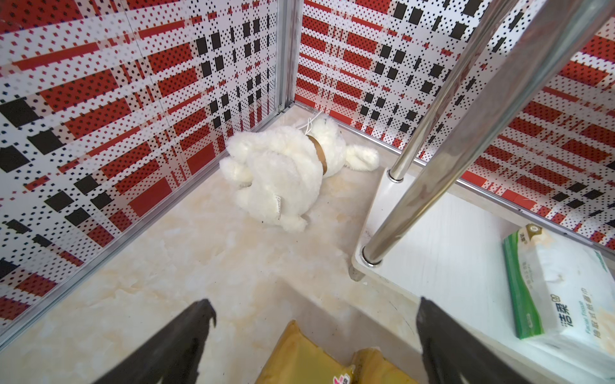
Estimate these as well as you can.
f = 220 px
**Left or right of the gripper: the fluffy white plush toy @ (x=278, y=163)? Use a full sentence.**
Horizontally, the fluffy white plush toy @ (x=278, y=163) is offset from the gripper to the left.

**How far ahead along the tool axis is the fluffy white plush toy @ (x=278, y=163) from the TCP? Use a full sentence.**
Moving straight along its axis, the tool tip reaches the level of the fluffy white plush toy @ (x=278, y=163) after 214 millimetres.

